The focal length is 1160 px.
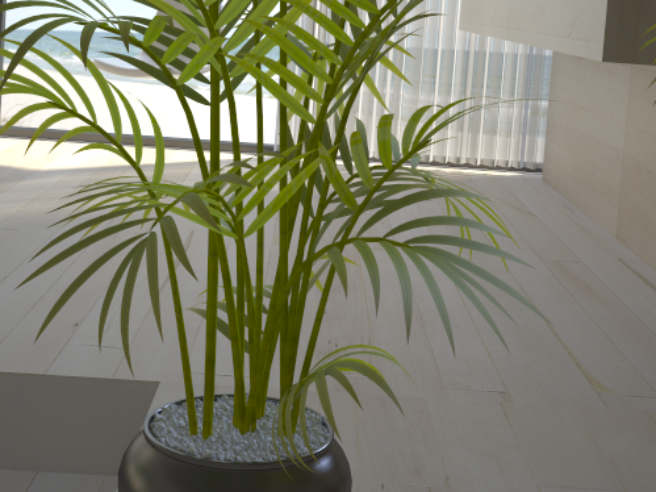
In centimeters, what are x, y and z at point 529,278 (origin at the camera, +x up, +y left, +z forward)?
(-8, -53, 307)

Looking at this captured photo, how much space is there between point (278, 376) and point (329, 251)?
3.25ft

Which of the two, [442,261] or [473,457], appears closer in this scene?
[442,261]

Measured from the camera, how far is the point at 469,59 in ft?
15.9

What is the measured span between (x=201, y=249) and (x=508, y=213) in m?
1.29

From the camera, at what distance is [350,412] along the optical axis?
2.01 metres

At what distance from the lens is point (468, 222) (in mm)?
1228

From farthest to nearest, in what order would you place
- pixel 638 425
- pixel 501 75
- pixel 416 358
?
1. pixel 501 75
2. pixel 416 358
3. pixel 638 425

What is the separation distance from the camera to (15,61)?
968 mm

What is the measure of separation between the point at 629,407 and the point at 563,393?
0.39 feet

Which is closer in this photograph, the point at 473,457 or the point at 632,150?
the point at 473,457

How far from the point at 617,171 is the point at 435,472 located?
213 cm

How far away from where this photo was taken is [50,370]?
211cm

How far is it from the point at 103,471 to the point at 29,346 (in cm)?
29

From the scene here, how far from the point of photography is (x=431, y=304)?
8.98ft

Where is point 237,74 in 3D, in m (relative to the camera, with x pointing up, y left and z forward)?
(0.18, 0.09, 1.20)

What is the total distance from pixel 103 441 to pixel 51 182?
202 centimetres

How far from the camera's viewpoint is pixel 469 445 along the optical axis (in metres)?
1.90

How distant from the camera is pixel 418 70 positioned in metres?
4.82

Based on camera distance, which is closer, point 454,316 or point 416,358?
point 416,358

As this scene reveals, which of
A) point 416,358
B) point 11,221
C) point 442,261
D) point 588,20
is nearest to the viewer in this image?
point 442,261

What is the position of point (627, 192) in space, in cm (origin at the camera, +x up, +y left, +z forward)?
(16, -92, 357)

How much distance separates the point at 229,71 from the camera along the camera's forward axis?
1.33m
